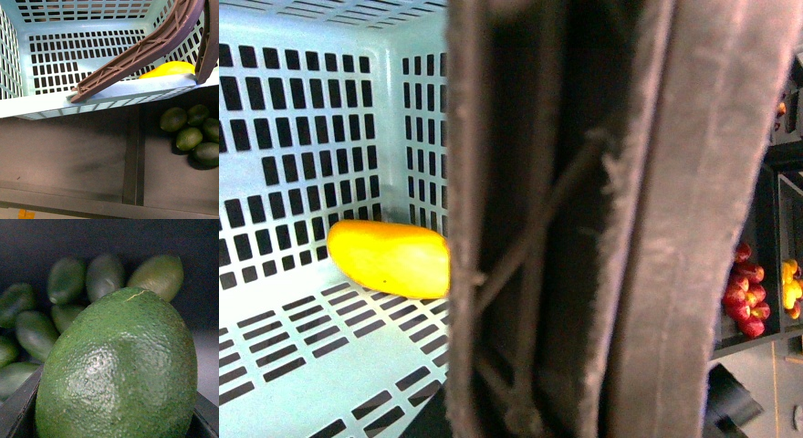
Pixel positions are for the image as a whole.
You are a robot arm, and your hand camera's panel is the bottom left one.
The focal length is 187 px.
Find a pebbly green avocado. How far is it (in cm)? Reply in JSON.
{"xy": [119, 368], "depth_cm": 5.8}
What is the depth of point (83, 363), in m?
0.06
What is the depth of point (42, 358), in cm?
27.7
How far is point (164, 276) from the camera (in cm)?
24.2
